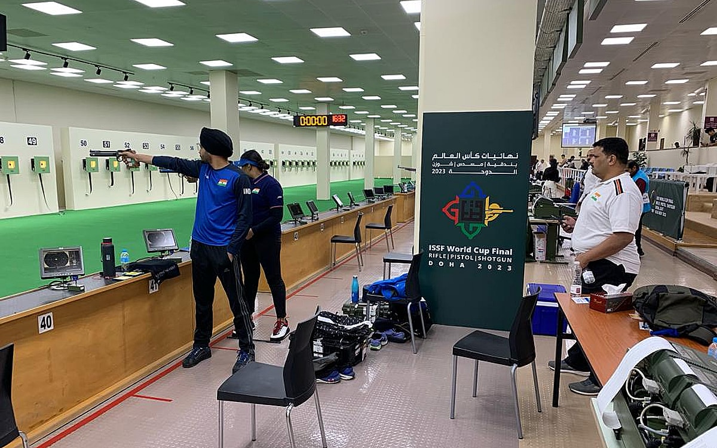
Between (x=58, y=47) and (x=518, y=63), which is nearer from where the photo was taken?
(x=518, y=63)

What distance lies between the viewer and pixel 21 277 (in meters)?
5.88

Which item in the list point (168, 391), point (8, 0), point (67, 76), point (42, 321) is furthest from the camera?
point (67, 76)

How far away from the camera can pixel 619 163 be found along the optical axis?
2.83m

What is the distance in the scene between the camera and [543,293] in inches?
166

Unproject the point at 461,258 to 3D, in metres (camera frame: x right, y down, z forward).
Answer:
(0.95, 0.32, 4.22)

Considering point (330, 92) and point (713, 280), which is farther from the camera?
point (330, 92)

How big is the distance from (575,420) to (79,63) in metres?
11.6

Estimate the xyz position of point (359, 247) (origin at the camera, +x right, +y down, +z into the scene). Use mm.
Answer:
(25, 396, 7691)

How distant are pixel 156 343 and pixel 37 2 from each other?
5533 millimetres

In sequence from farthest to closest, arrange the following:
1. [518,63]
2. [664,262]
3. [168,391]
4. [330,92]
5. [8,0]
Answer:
[330,92] → [664,262] → [8,0] → [518,63] → [168,391]

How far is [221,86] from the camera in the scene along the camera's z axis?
10.8m

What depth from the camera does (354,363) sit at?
344cm

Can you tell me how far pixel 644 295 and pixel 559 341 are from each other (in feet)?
2.17

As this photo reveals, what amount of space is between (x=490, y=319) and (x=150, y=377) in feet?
9.41

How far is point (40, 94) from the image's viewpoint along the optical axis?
13.0 metres

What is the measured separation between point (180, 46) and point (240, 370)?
7958mm

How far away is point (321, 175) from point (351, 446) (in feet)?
47.5

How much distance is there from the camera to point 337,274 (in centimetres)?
655

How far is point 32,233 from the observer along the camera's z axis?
29.5 feet

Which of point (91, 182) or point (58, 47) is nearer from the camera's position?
point (58, 47)

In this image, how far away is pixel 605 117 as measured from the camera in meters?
21.9

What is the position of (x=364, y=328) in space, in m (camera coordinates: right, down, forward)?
(0.04, 0.82, 3.59)
